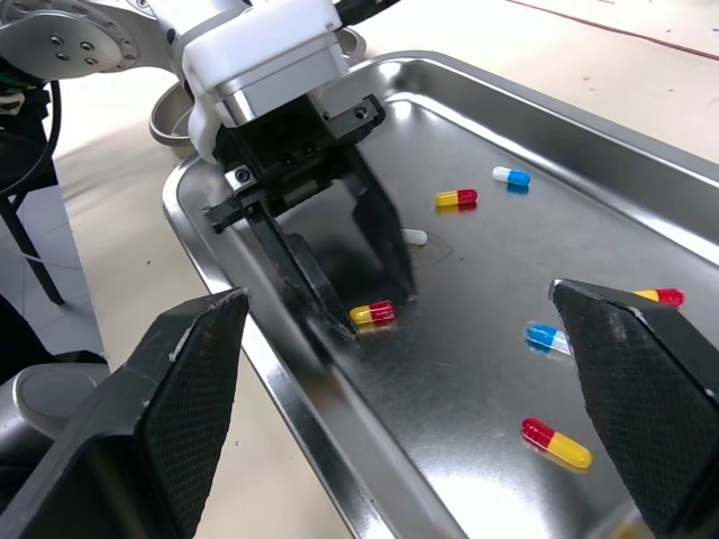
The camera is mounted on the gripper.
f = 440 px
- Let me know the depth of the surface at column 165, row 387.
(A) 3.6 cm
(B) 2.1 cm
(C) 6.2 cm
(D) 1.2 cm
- C
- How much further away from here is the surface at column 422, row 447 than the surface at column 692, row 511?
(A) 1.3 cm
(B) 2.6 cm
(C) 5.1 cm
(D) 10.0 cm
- D
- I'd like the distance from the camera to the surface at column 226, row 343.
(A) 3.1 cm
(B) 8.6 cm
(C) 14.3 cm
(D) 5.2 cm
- B
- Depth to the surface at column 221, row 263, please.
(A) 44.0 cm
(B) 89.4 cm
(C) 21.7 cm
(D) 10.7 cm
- C
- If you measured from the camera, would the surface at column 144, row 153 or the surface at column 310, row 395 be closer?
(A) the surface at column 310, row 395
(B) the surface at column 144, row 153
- A
